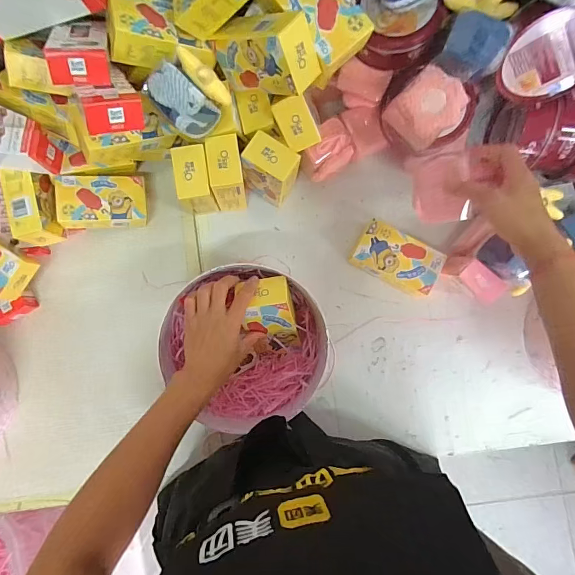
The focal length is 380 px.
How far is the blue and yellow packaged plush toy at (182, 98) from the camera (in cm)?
47.5
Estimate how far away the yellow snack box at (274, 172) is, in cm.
57.8
